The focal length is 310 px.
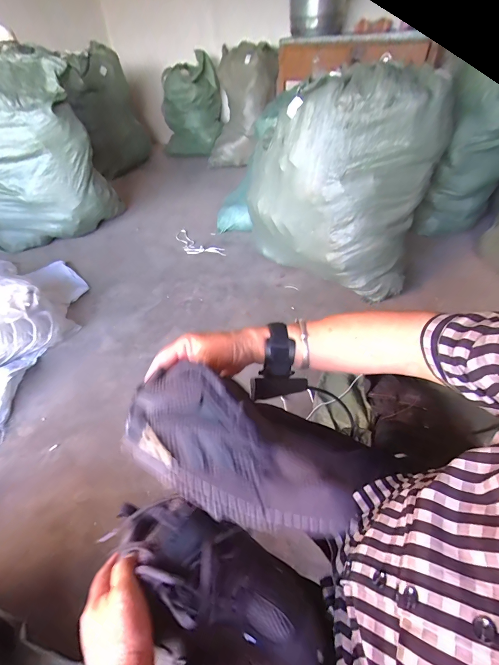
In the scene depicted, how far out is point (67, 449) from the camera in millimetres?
918

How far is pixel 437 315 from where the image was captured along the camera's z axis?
13.26 inches

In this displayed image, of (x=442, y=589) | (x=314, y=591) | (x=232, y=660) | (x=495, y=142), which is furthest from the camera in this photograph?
(x=495, y=142)

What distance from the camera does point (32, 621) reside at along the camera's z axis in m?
0.61

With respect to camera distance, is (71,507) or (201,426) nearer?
(201,426)

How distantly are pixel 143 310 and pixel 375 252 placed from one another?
1061 millimetres

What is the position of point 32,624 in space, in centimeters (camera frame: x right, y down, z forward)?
(-42.7, 57.6, 60.6)

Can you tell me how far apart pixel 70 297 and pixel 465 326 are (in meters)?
1.67

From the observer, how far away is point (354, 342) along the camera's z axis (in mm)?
359

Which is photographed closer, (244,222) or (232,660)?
(232,660)

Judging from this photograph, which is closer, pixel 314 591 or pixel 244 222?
pixel 314 591

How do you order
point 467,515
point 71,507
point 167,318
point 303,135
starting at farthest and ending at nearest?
point 167,318 → point 303,135 → point 71,507 → point 467,515

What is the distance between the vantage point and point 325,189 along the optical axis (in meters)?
1.24

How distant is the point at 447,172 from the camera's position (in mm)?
1773

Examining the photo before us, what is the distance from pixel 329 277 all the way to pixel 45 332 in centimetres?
121.6

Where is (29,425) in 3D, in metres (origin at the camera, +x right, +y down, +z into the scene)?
(-0.713, 0.302, 0.996)

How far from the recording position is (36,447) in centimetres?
93.3

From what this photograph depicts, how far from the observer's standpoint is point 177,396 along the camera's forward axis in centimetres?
27.4

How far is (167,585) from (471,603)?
25.2 centimetres

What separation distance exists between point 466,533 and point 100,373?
111.3 centimetres

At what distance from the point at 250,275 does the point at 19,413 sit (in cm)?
116.2

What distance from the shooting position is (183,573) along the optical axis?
0.31m

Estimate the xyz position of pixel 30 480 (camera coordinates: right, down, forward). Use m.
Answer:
(-0.606, 0.409, 0.851)
